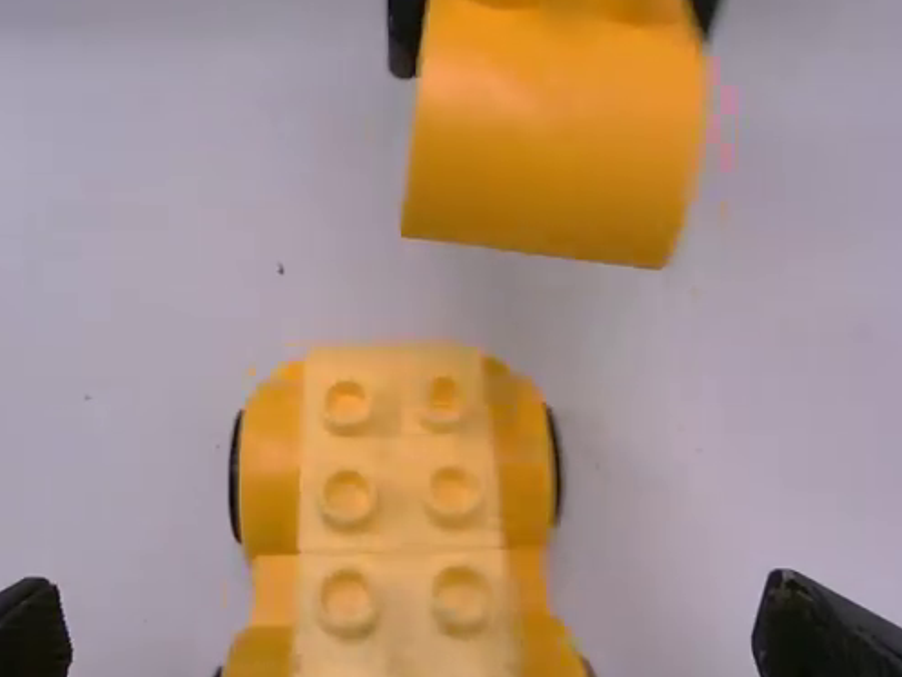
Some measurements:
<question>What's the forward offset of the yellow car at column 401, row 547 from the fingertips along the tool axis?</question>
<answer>~1.3 centimeters.</answer>
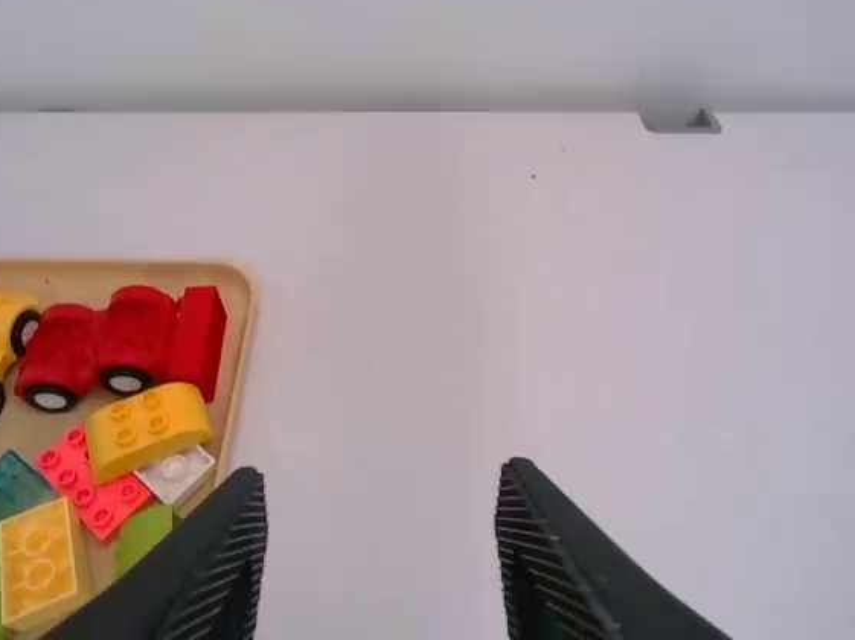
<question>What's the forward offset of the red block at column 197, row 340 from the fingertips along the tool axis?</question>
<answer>~22.3 centimeters.</answer>
